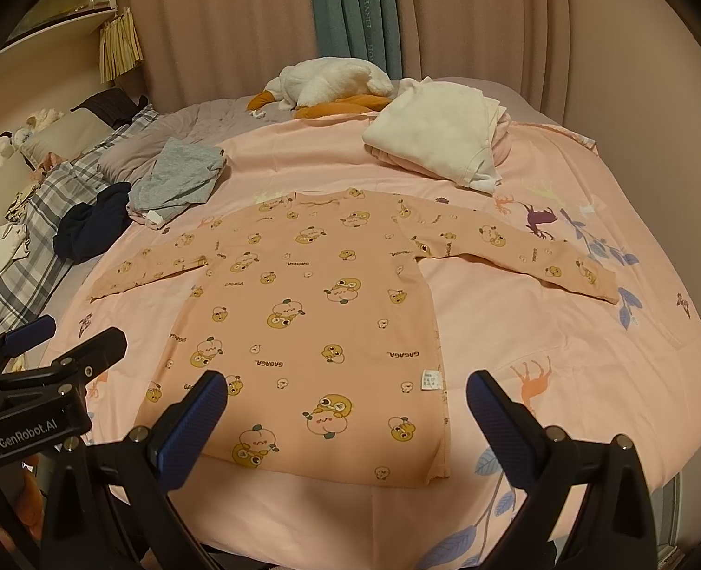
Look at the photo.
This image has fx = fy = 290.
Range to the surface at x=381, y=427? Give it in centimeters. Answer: 24.9 centimeters
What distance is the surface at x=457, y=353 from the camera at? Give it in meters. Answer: 0.291 meters
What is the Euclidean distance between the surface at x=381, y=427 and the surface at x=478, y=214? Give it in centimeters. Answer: 38.2 centimeters
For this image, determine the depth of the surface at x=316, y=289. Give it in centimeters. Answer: 37.8 centimeters
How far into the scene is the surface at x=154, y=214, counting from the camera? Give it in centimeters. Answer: 56.4 centimeters
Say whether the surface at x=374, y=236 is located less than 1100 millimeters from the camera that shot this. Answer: yes
